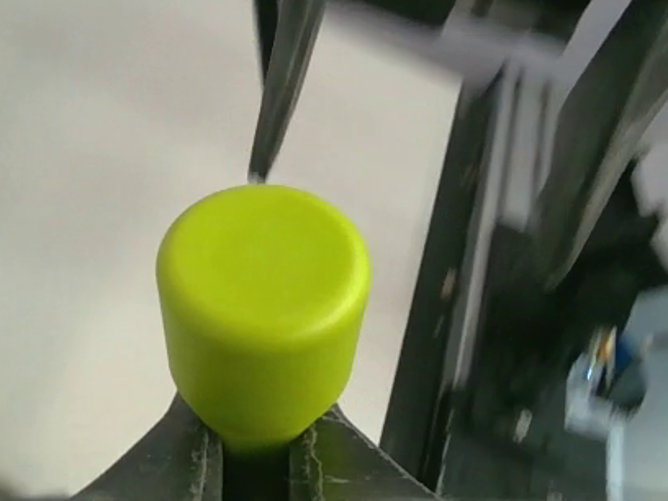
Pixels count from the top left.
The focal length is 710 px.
Measured from the camera, the closer of the surface at (x=0, y=187) and the surface at (x=139, y=102) is the surface at (x=0, y=187).
Depth-wise, of the surface at (x=367, y=415) and the surface at (x=487, y=264), the nearer is the surface at (x=367, y=415).
Straight-line distance, the surface at (x=0, y=187) to the surface at (x=421, y=110): 367 mm.
Measured from the camera, the surface at (x=421, y=110) is 648 mm away.
Comparing the surface at (x=347, y=431) with the surface at (x=649, y=223), the object at greater depth is the surface at (x=649, y=223).
A string stretched from the surface at (x=487, y=264) to the surface at (x=139, y=102) would measure 292 mm.
